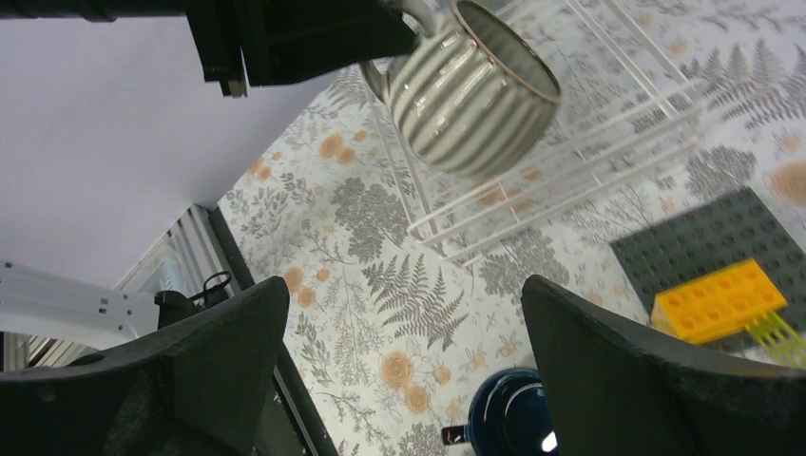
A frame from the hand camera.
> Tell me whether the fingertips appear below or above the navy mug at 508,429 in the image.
Above.
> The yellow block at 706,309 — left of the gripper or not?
No.
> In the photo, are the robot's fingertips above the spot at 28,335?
Yes.
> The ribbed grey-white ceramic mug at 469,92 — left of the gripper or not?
No.
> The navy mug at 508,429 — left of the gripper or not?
No.
